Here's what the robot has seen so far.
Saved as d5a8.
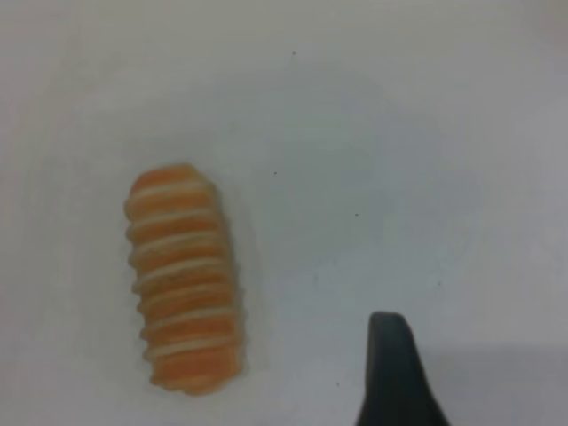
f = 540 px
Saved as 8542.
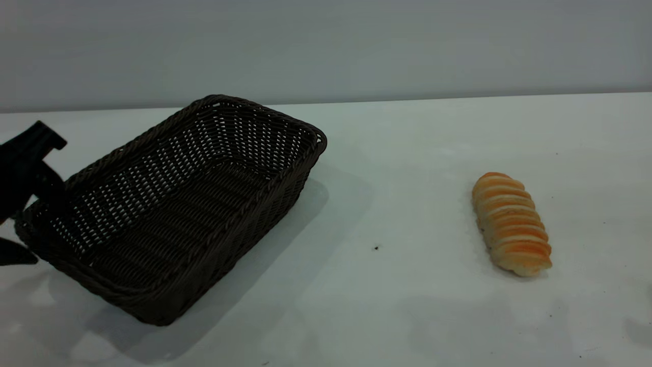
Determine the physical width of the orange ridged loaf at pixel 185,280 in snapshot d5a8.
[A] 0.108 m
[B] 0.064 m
[B]
